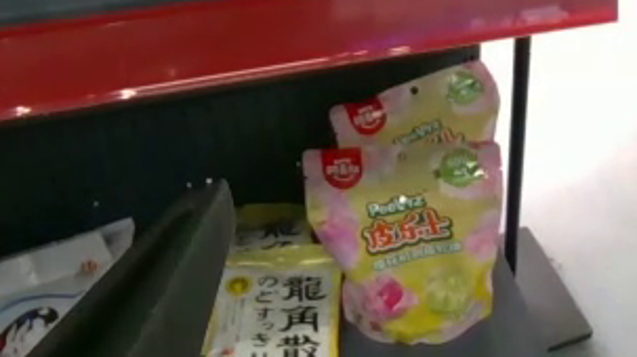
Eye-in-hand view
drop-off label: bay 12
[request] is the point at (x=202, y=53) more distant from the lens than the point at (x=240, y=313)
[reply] No.
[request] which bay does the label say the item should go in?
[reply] bay 12
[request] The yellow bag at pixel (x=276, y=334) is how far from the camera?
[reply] Approximately 67.7 cm.
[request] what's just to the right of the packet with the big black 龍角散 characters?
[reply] a pink and yellow bag
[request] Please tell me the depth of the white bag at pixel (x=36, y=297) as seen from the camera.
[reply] About 72.3 cm from the camera.
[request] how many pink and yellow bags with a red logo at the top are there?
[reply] there are two of them.
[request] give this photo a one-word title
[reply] shelf
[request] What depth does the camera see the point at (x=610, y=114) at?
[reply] The camera is 176.1 cm from the point at (x=610, y=114).
